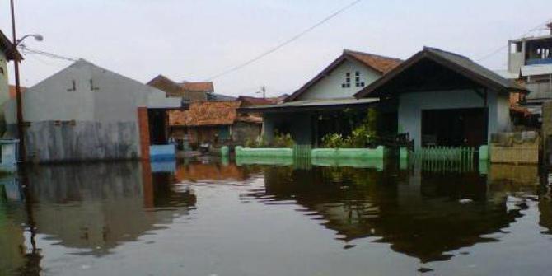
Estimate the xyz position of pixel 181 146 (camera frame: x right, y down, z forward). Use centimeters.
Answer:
(-705, 62, 3484)

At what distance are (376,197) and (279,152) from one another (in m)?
14.3

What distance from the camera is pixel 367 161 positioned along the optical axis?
857 inches

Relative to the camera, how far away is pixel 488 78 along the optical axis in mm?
19297

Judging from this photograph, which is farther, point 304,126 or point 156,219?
point 304,126

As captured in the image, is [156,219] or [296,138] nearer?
[156,219]

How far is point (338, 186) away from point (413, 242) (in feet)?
21.1

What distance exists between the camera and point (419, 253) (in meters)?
6.51

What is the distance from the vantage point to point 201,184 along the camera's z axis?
49.6 ft

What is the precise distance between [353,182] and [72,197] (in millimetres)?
8132

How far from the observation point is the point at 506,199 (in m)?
10.6

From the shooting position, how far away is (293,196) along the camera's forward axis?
39.3 feet

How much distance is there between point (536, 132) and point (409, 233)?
45.5 feet

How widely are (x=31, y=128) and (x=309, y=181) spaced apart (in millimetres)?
17470

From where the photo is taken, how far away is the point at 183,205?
10883 millimetres

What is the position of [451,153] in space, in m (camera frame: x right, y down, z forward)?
(7.64, 0.68, 20.34)

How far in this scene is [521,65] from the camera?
2115 inches

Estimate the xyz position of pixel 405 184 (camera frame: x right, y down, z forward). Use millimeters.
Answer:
(3792, 1348, 13625)

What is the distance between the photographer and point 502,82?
67.2 feet

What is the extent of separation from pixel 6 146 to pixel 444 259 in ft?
65.4

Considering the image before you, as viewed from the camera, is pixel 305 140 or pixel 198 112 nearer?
pixel 305 140

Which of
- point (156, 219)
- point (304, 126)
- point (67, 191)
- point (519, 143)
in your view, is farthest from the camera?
point (304, 126)

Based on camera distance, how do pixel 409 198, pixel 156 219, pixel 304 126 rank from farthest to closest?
pixel 304 126, pixel 409 198, pixel 156 219
